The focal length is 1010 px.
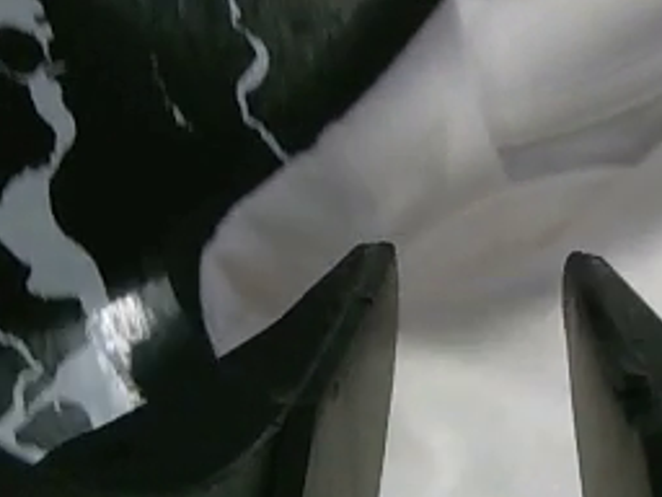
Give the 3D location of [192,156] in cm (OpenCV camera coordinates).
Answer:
(-2.0, -1.4, 15.4)

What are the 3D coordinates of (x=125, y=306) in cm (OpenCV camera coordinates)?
(-3.0, 0.8, 15.8)

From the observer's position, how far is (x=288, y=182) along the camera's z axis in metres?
0.156

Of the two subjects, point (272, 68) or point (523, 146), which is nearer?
point (272, 68)

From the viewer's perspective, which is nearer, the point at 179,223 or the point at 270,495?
the point at 270,495

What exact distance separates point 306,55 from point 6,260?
51 millimetres

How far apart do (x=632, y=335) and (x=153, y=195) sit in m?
0.077

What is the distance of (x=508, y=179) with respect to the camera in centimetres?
17.1

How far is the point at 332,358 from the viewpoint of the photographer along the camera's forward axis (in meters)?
0.100

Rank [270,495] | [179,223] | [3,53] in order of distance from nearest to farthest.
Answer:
1. [270,495]
2. [3,53]
3. [179,223]

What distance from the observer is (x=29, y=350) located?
0.503ft

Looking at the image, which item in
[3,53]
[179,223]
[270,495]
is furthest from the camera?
[179,223]

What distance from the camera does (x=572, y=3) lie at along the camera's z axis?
0.171 m

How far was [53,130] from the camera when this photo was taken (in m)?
0.143

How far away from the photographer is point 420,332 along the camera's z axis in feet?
0.519

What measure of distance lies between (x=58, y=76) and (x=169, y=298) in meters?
0.039

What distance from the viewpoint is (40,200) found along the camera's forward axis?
0.478 ft

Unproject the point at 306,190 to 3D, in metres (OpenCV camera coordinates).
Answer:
(-0.003, -0.009, 0.157)

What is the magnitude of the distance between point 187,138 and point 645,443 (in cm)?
9.3

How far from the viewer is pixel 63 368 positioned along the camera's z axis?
6.18 inches

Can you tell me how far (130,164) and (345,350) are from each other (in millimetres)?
60

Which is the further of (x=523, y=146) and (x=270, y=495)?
(x=523, y=146)

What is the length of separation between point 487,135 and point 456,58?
0.049 ft
